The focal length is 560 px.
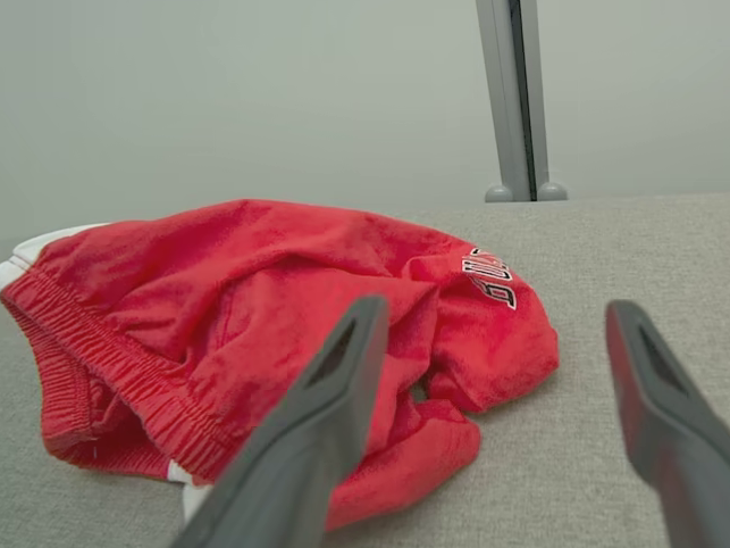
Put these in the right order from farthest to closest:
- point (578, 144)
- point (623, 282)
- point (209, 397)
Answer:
1. point (578, 144)
2. point (623, 282)
3. point (209, 397)

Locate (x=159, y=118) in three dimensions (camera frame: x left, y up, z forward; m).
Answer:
(0.283, 0.221, 0.877)

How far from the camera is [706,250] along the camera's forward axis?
30.6cm

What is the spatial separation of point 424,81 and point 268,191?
301 millimetres

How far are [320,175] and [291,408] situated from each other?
76.0 cm

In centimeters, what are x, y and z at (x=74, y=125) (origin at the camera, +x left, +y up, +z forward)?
(42.4, 22.2, 94.7)

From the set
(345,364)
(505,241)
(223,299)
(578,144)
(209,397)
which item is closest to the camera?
(345,364)

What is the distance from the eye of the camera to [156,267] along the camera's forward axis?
26.3cm

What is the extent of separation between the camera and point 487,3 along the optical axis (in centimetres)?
61.9

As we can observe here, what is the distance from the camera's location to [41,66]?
90.6 cm

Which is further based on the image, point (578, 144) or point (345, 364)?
point (578, 144)

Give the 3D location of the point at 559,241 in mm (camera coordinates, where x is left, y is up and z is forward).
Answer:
(-129, 23, 358)

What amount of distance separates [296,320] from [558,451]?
118 mm

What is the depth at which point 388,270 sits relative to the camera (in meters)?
0.267

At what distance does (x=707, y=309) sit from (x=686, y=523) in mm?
243

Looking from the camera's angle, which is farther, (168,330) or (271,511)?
(168,330)

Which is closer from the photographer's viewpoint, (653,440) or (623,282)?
(653,440)

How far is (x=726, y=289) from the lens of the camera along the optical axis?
0.271 m

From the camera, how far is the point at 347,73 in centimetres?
72.8

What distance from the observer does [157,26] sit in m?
0.797

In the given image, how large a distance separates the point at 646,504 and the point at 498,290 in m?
0.110

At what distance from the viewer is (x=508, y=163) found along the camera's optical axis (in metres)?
0.708

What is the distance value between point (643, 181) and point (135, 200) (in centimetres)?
77.7
